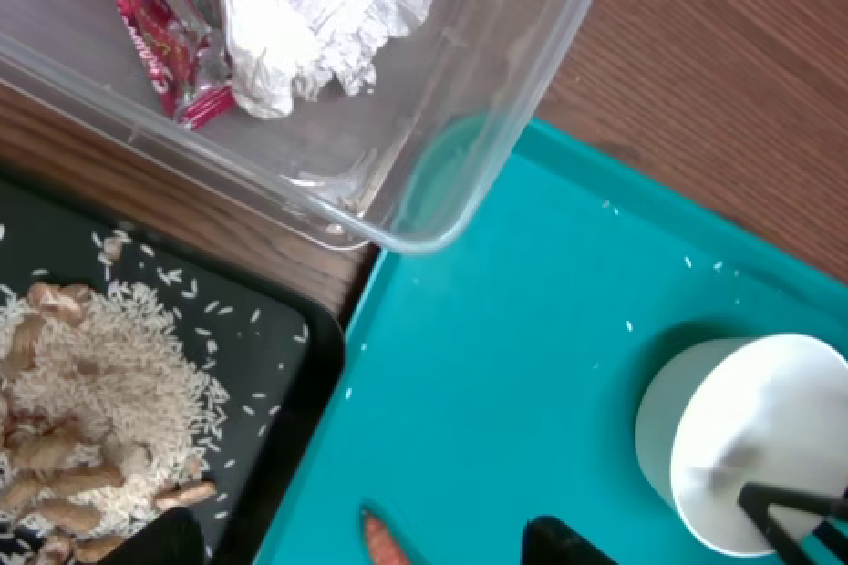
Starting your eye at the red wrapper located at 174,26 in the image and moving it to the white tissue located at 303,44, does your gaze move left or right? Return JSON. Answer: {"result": "right"}
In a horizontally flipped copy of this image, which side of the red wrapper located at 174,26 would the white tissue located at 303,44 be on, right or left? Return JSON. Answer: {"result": "left"}
